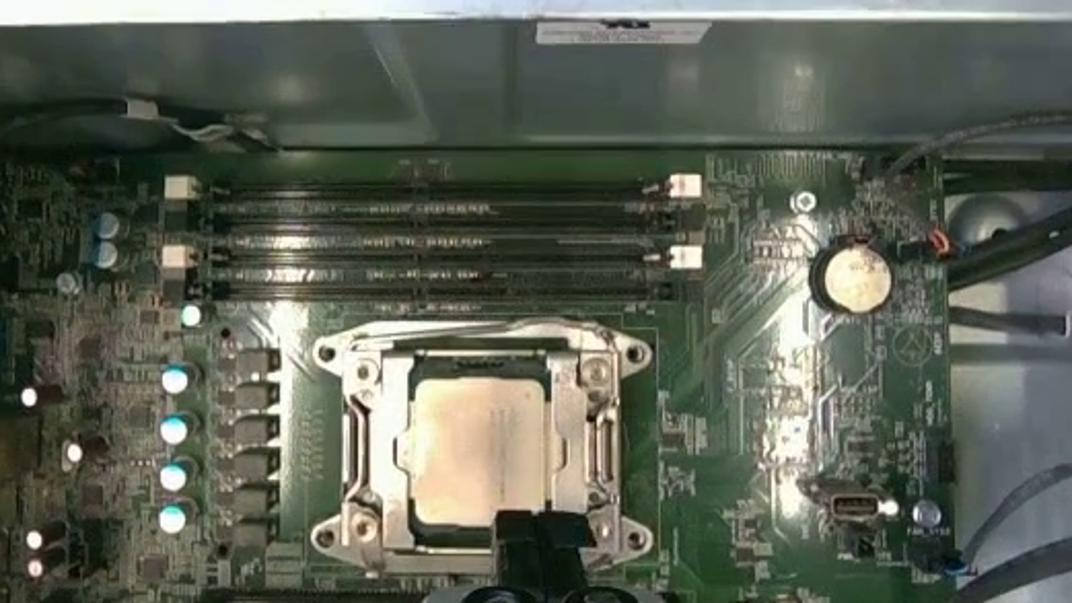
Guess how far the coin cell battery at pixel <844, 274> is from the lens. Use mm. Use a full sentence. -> In camera coordinates, the coin cell battery at pixel <844, 274> has a depth of 247 millimeters.
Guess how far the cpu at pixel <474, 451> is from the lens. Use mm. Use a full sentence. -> In camera coordinates, the cpu at pixel <474, 451> has a depth of 244 millimeters.
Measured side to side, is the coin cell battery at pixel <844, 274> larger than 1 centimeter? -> Yes.
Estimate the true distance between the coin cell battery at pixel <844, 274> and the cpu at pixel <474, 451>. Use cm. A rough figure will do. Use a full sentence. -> Measured point to point, the coin cell battery at pixel <844, 274> and the cpu at pixel <474, 451> are 12 centimeters apart.
